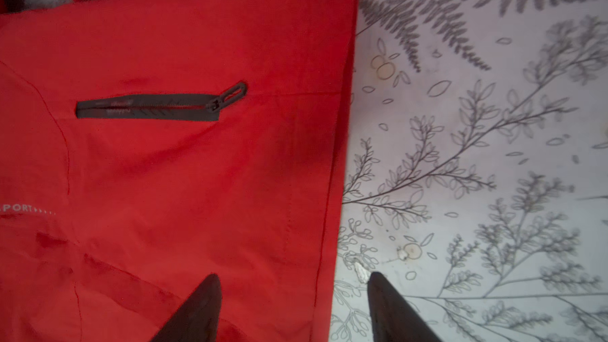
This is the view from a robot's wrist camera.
Q: Is the black pocket zipper to your left, gripper-wise? (Y/N)
A: Y
Q: The black pocket zipper — how far ahead of the fingertips along the approach axis? Roughly is fine.
A: 9 cm.
Q: As viewed from the wrist camera, by how much is the black pocket zipper above or below the gripper's line? Roughly is fine.
A: 5 cm up in the wrist view.
